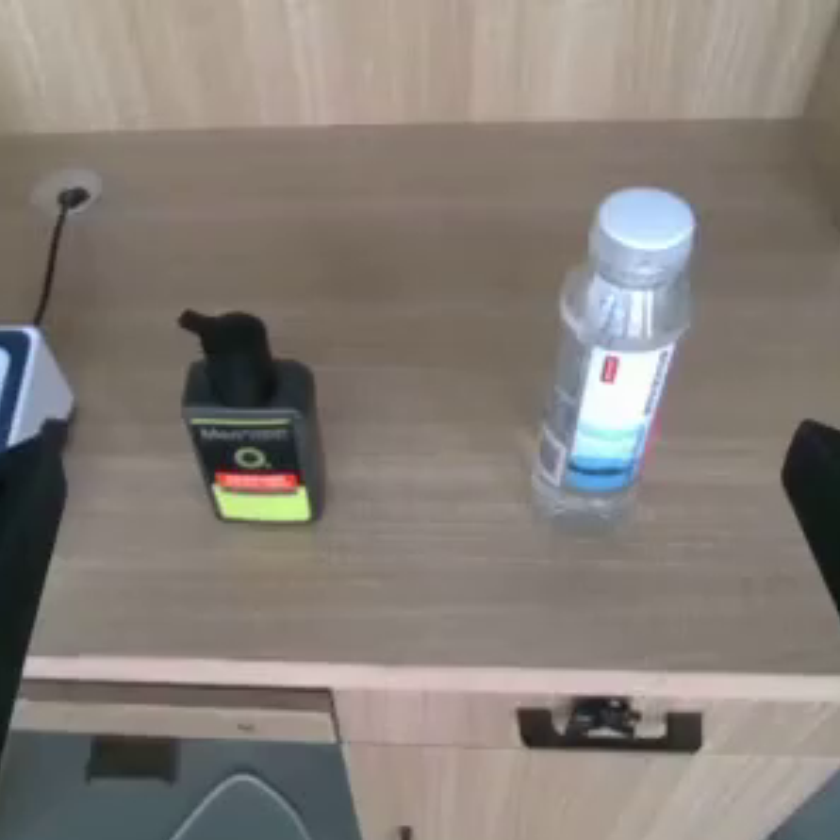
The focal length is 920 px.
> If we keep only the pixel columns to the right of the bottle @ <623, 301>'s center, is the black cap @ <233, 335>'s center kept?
no
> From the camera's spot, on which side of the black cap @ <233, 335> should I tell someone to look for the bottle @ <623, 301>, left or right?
right
